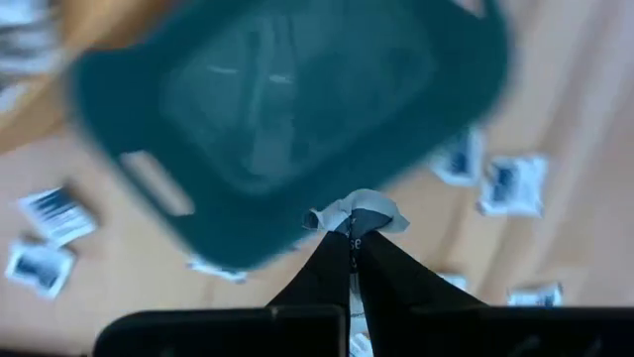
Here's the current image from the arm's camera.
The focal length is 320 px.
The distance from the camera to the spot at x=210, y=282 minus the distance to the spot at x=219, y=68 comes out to 0.059 m.
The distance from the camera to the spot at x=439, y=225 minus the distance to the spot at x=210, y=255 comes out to 0.078 m.
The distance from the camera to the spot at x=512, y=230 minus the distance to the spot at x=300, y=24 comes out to 0.053 m.
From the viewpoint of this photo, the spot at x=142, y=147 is 0.199 m away.
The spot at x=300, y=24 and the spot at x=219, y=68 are 0.063 m apart.
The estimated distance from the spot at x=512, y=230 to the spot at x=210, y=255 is 0.237 m.
